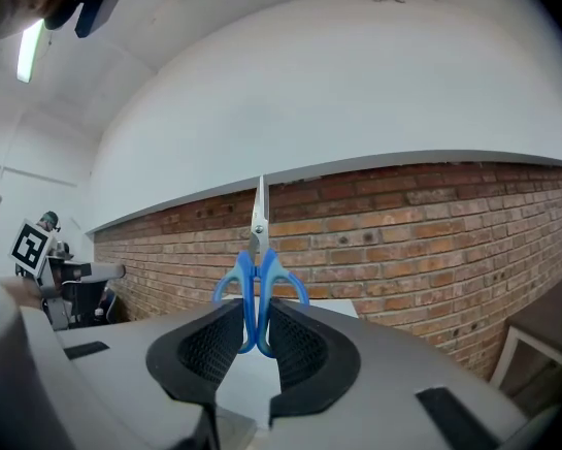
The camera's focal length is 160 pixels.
Question: please estimate depth for the surface at (274, 179)
Answer: About 21 inches from the camera.

Question: Distance from the surface at (168, 254) to the surface at (274, 179)?
Answer: approx 30 inches

Question: Tell me whether the surface at (137, 324) is closer to the camera than the surface at (381, 275). Reply YES or NO.
Answer: YES.

Question: Guess how far the surface at (300, 94) is from the lens.
Answer: The surface at (300, 94) sits about 19 inches away.

Question: the depth at the surface at (364, 309)?
Answer: Looks like 19 inches.

Question: how far is the surface at (137, 324) from the surface at (364, 309) in real life
Answer: Looks like 25 inches.

Question: Distance to the surface at (168, 254) exceeds distance to the surface at (344, 329) by how much?
Answer: Approximately 28 inches.

Question: Distance between the surface at (381, 275) and the surface at (344, 329) please
Answer: Estimated: 22 inches.

